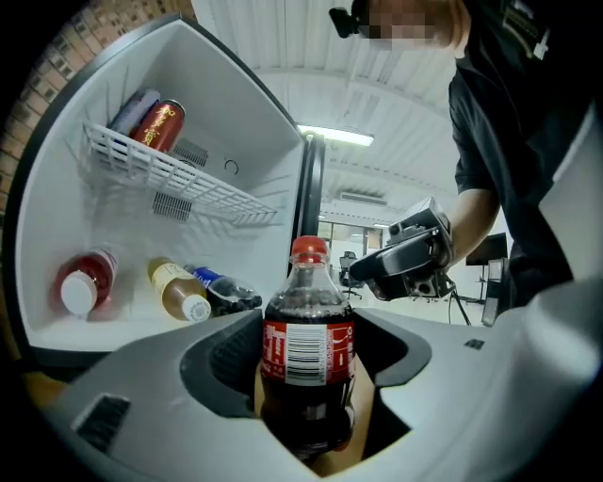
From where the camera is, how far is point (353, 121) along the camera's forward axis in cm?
170.8

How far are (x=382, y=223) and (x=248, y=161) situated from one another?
220.34 inches

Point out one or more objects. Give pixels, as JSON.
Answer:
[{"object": "cola bottle", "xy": [309, 344]}, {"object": "red can", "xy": [158, 125]}]

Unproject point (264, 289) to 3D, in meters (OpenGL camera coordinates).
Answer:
(-0.093, -0.116, -0.313)

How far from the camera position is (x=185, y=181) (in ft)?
0.603

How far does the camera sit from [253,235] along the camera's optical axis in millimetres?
351

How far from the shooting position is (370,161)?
8.283ft

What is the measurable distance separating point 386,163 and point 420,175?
950 millimetres

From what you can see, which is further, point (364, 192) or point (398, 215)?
point (398, 215)

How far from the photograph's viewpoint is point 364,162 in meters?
2.601

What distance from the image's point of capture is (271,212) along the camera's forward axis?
1.077ft

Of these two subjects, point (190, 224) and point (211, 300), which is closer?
point (211, 300)

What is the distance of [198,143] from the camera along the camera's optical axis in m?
0.281

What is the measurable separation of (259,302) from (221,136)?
0.424 m

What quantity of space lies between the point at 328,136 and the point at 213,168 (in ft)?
6.023

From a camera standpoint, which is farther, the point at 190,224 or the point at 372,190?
the point at 372,190

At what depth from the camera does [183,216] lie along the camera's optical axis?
0.281m

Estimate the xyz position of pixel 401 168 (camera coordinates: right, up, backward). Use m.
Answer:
(2.055, 1.515, -2.471)
